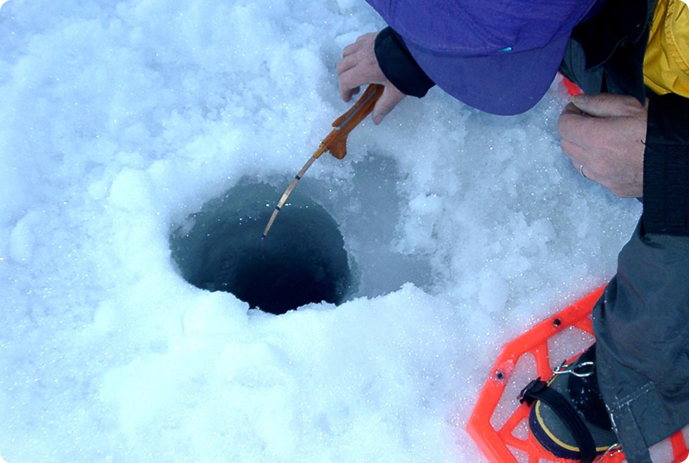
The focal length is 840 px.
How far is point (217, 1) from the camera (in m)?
1.174
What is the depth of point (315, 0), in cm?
118.8
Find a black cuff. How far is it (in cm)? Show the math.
Location: (400, 64)
Edge pixels: (378, 33), (422, 95)
Size in pixels = sqrt((422 - 378)**2 + (95 - 33)**2) = 76 px
Real size ~ 9.0 cm
Depth = focal length * real size / size in pixels = 840 * 9.0 / 76 = 99.5 cm
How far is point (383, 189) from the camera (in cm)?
111.7
